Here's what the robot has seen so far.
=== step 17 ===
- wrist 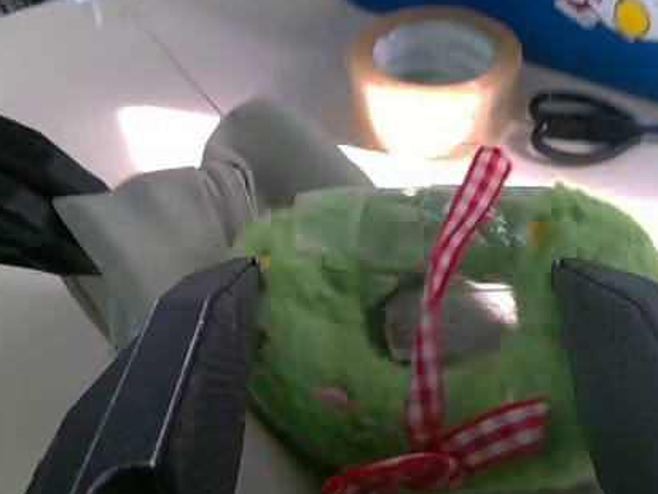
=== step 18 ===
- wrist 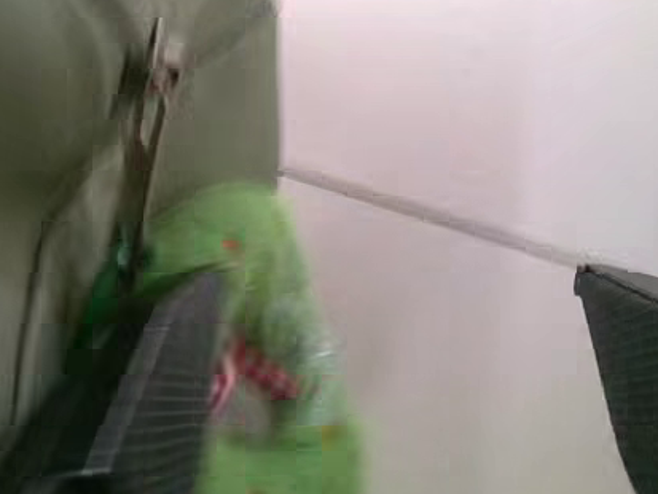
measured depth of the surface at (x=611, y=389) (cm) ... 9
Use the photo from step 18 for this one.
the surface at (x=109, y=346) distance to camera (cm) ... 7
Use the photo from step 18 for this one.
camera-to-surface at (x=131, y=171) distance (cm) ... 10
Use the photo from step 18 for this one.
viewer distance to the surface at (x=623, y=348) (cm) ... 8
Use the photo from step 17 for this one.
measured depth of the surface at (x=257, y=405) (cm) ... 11
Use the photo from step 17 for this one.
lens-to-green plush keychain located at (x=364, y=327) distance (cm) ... 10
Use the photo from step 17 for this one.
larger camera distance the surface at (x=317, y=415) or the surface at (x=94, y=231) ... surface at (x=94, y=231)
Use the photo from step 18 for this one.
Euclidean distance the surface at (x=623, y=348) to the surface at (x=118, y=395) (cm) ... 6
